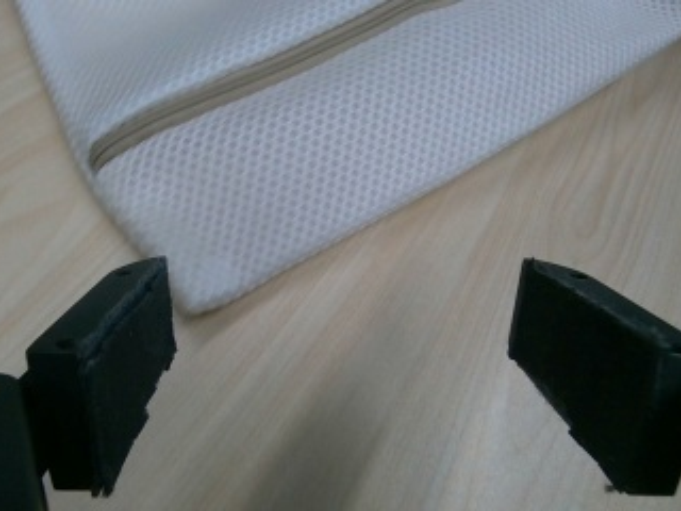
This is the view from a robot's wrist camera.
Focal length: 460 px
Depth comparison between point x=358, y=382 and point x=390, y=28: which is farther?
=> point x=390, y=28
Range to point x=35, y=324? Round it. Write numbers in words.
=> thirteen centimetres
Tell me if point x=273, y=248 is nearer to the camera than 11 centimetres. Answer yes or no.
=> no
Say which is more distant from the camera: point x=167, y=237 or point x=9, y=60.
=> point x=9, y=60
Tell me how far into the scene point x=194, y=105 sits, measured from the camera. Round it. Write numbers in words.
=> sixteen centimetres
